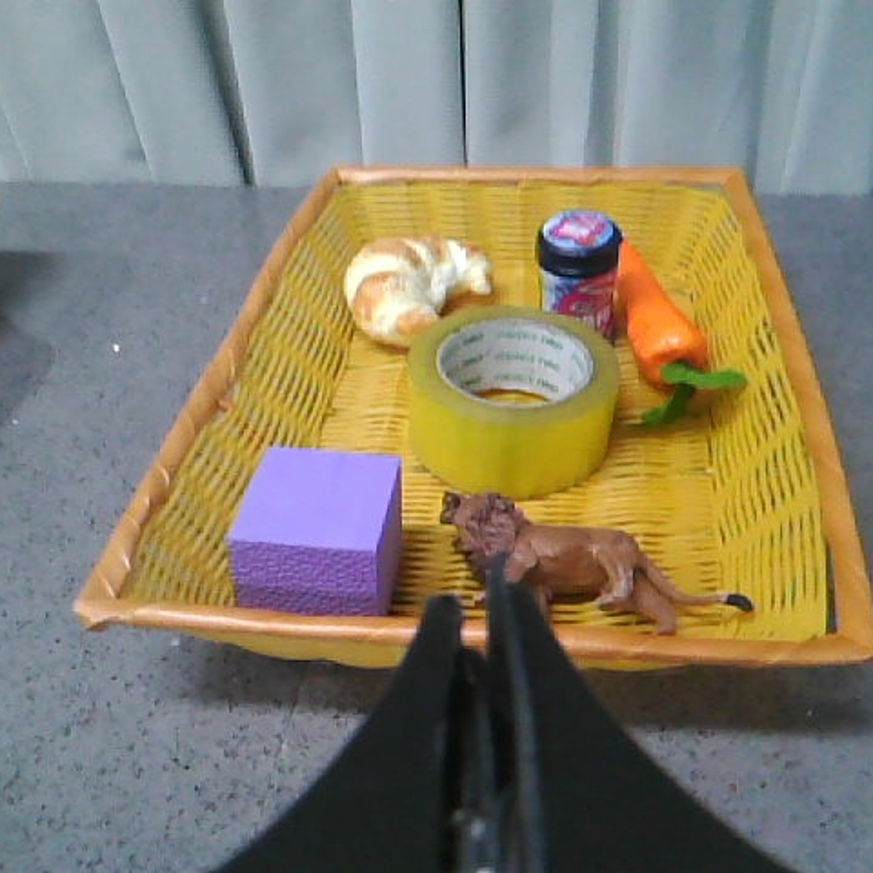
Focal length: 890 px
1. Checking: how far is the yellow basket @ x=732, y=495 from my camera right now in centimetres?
43.2 cm
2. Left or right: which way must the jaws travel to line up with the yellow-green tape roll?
right
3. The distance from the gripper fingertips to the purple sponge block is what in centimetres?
24.1 cm
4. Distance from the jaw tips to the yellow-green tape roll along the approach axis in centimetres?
30.0 cm
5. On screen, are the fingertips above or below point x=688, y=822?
above
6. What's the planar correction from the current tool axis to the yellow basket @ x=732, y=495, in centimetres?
12.3 cm right / 11.7 cm down
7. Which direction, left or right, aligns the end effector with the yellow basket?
right
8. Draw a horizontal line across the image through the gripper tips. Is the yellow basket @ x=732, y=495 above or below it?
above
